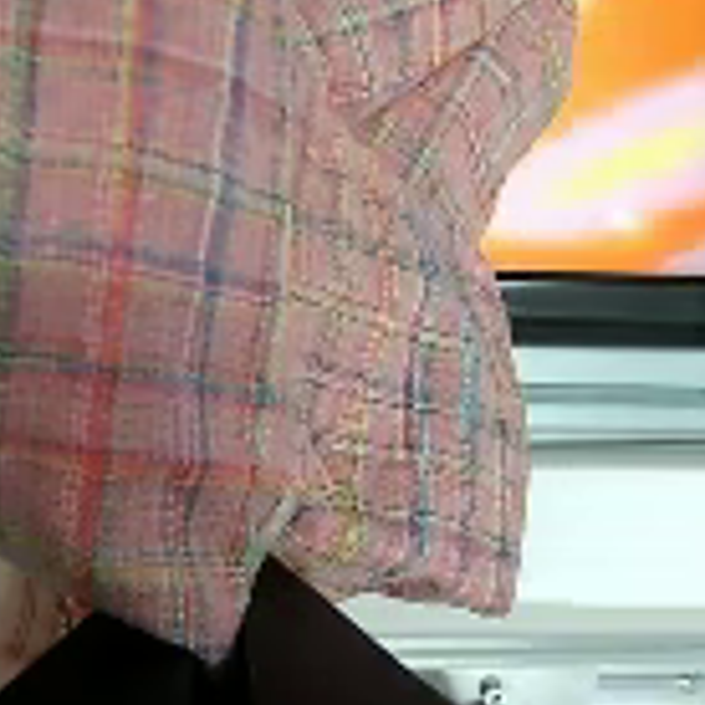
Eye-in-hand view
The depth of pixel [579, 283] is 0.43 m.
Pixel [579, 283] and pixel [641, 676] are 0.17 m apart.
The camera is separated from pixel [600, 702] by 0.49 m.
